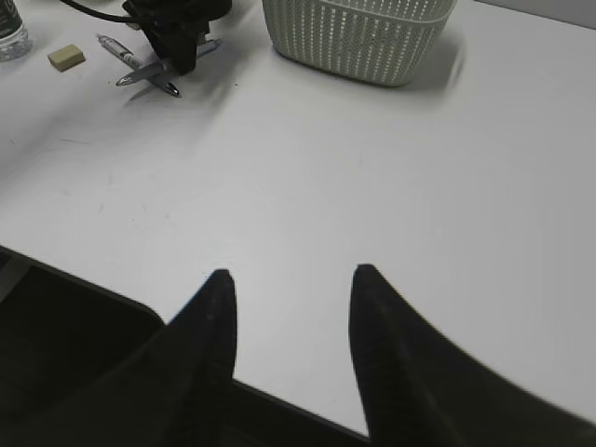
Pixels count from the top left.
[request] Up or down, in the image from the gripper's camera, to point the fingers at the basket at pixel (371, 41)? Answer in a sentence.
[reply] To face the basket at pixel (371, 41) head-on, the arm should shift in its camera frame up.
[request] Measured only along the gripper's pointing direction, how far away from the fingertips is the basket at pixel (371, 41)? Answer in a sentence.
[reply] Ignoring sideways offset, the basket at pixel (371, 41) is ahead of the fingertips along the tool axis by 400 millimetres.
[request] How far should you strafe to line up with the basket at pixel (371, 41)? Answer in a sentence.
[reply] The sideways correction needed to align the end effector with the basket at pixel (371, 41) is 86 millimetres right.
